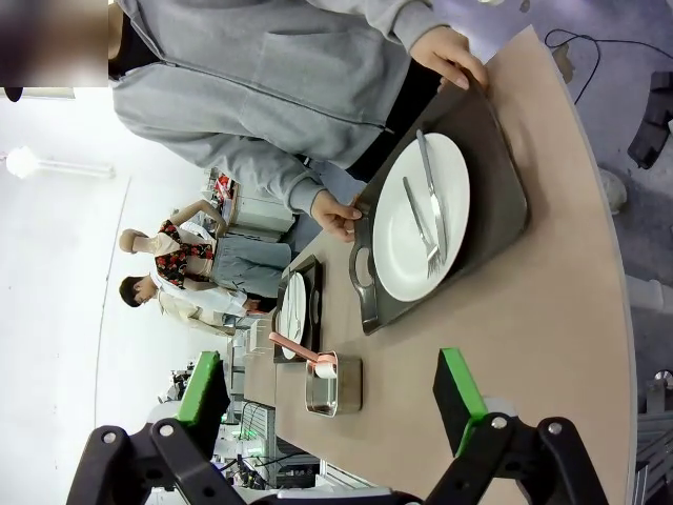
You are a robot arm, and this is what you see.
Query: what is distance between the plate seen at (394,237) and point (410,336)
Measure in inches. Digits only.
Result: 6.6
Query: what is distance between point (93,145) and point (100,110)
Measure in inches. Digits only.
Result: 25.0
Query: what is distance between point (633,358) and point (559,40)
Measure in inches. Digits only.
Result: 62.3
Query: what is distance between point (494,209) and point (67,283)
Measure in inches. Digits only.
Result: 197.6
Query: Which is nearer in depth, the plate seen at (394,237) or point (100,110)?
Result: plate seen at (394,237)
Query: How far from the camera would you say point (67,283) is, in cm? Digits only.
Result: 394.3
